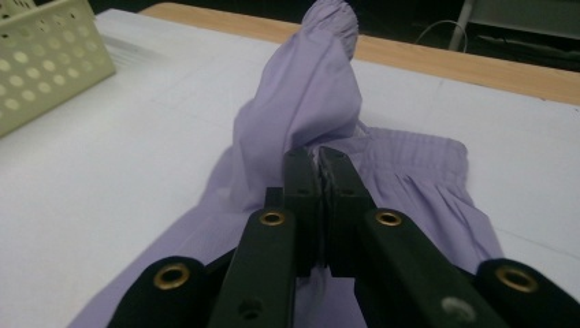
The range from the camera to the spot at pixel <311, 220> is 7.9 cm.
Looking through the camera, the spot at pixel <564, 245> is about 16.6 cm away.
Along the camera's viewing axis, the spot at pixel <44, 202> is 21.3 cm out.
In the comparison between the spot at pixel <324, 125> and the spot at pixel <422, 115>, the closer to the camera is the spot at pixel <324, 125>.
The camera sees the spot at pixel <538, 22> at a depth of 119.2 cm.
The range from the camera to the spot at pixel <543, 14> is 116.6 cm.
